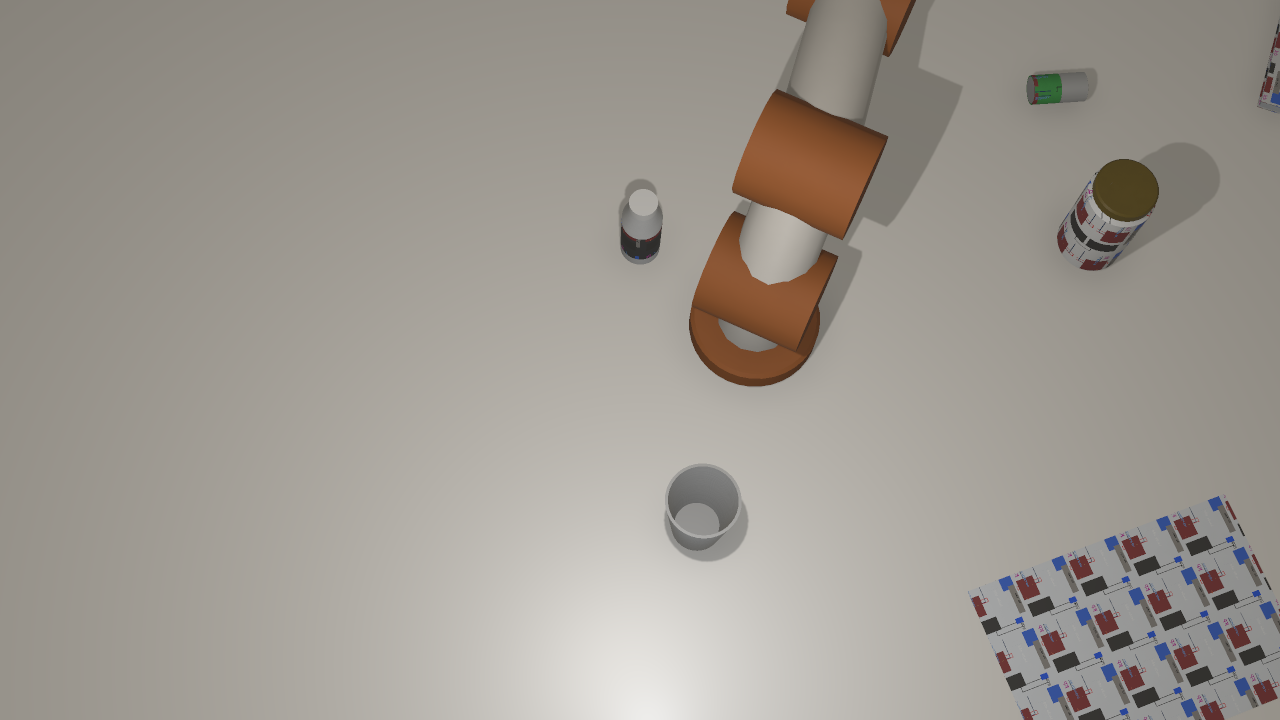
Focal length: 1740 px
What's the length of the vector from the cup at (702, 505) to pixel (1016, 682)?
0.36 meters.
What is the distance between the camera and the battery at (1057, 88)?
1.94 meters.
Is the bottle at (641, 227) at less than 1 meter from the camera?
No.
is the jar at (1108, 214) further away than 2.4 meters from cam
No.
I want to know how far the cup at (702, 505) is from the camera.
1.80 meters.
